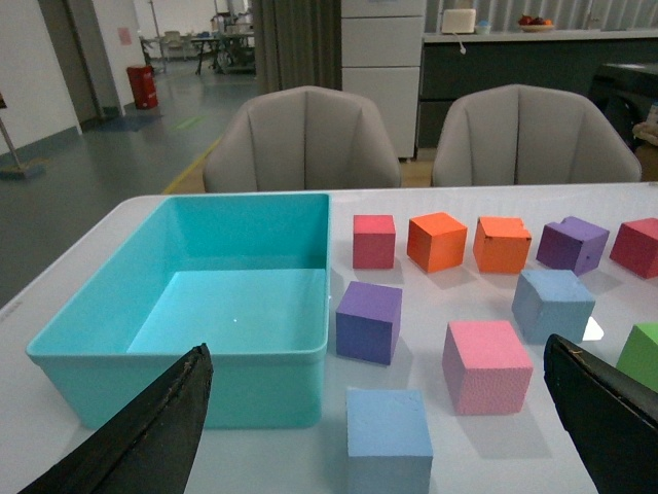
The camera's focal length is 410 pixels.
<question>If I drew a straight line from the surface at (x=609, y=197) to the surface at (x=655, y=214), how long would it be? No need to be exact.</question>
<answer>9 centimeters</answer>
<question>What's the distance from my viewpoint to the surface at (x=246, y=121)? No need to be exact.</question>
<answer>106 centimeters</answer>
<question>So how far away from us is the surface at (x=655, y=214) in this picture? No need to be exact.</question>
<answer>74 centimeters</answer>
